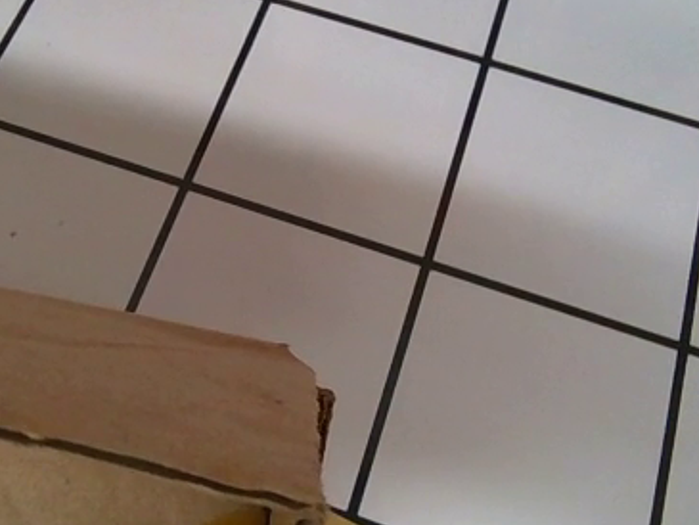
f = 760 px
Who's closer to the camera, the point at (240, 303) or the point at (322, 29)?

the point at (240, 303)

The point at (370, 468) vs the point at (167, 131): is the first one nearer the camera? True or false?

true

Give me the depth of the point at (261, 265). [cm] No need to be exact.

approximately 29 centimetres

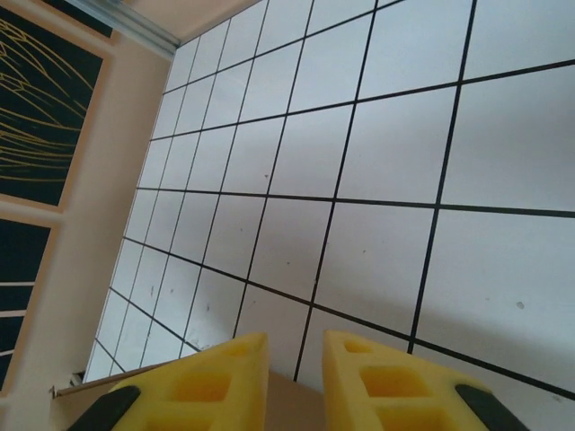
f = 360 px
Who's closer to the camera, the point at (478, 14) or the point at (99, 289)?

the point at (478, 14)

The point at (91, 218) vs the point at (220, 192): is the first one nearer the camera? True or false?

false

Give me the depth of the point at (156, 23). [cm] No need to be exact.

approximately 73 centimetres

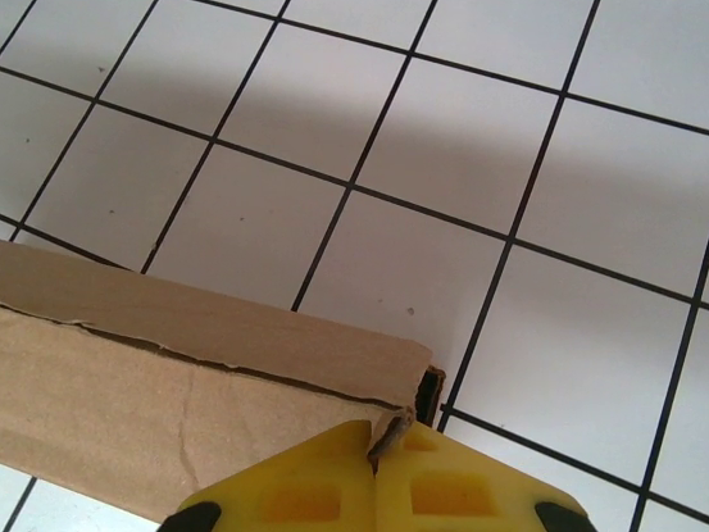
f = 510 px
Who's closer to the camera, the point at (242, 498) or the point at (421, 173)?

the point at (242, 498)

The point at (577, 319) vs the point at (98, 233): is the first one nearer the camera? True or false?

true

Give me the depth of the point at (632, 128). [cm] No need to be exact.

approximately 29 centimetres

